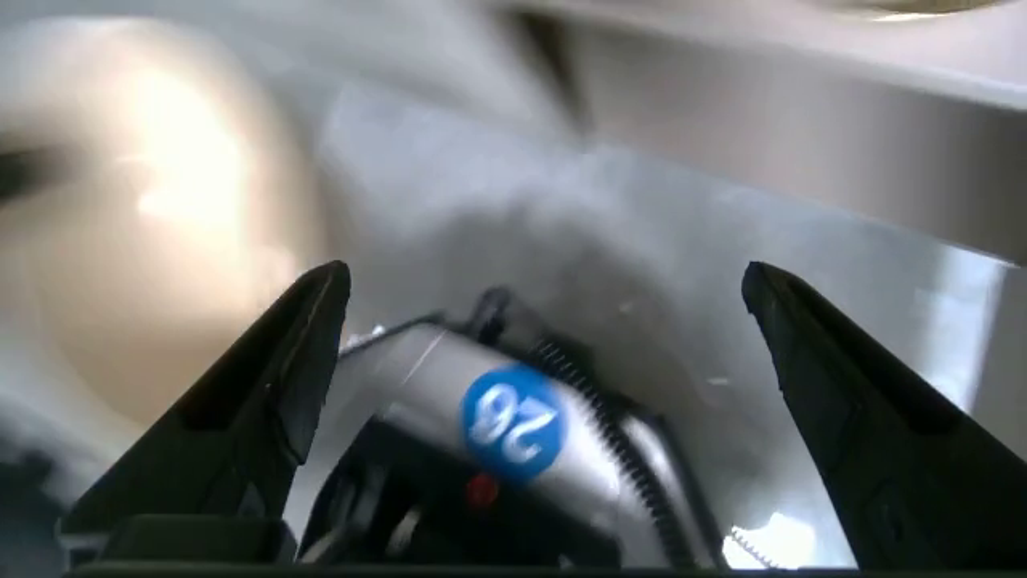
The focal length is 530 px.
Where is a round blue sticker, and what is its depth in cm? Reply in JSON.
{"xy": [515, 419], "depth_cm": 46.3}
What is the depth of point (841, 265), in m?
0.597
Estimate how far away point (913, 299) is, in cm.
57.4
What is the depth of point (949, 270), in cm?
56.4
